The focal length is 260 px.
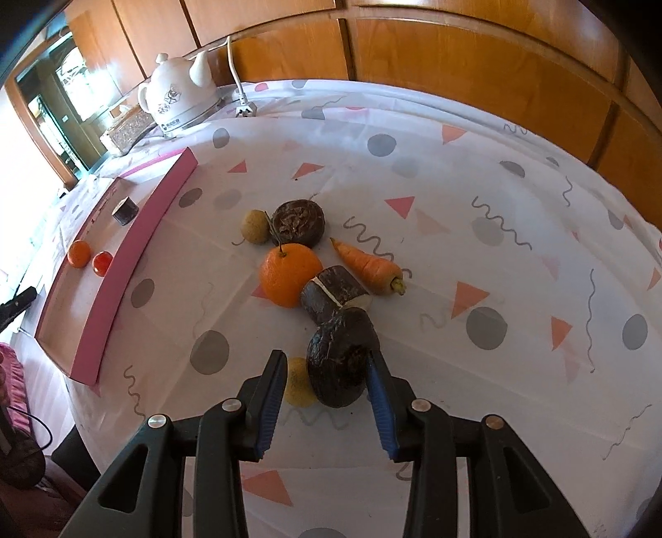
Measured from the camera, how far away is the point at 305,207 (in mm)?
183

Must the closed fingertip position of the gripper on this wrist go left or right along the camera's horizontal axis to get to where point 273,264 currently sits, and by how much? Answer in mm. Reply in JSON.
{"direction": "left", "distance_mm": 32}

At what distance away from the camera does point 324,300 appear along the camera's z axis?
5.24 inches

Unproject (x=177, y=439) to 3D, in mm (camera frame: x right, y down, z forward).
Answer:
(-48, 49, 62)

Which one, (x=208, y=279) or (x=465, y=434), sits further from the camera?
(x=208, y=279)

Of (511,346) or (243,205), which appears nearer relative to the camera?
(511,346)

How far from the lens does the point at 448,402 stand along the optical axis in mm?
126

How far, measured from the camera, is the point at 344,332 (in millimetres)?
115

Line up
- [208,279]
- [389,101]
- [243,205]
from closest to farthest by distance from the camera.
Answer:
[208,279] → [243,205] → [389,101]

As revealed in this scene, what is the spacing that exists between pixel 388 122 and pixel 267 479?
32.3 cm

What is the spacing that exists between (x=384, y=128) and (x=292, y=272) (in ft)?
0.654

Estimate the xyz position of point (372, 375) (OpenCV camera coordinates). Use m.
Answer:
(0.020, 0.036, 0.100)

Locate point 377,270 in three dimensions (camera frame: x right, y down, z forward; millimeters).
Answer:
(32, -12, 154)

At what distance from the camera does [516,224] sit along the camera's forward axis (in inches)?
6.82

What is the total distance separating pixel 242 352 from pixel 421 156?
23.7cm

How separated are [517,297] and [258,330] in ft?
0.611

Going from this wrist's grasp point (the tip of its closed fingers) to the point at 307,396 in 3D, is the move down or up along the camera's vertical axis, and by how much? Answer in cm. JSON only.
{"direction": "down", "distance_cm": 2.0}

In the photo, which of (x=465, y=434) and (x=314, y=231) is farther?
(x=314, y=231)

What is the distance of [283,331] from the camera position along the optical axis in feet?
0.528

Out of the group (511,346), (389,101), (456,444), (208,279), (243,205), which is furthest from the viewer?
(389,101)

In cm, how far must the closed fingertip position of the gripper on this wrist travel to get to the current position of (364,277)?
5.9

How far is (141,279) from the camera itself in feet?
0.657

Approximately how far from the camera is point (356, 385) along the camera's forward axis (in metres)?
0.115

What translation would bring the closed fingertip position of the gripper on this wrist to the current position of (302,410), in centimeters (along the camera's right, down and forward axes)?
(-1.4, 3.4, 0.7)

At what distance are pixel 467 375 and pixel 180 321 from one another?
0.204 m

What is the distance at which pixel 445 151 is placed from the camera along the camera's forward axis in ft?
0.676

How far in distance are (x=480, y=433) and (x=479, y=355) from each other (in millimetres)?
87
